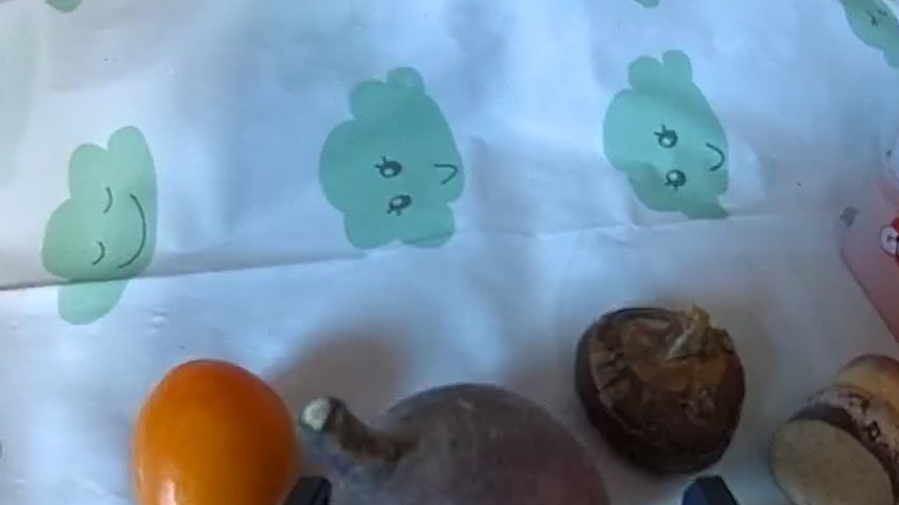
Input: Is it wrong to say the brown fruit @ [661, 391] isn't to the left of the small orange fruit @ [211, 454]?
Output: no
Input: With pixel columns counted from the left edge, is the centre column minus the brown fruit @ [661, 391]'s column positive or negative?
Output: negative
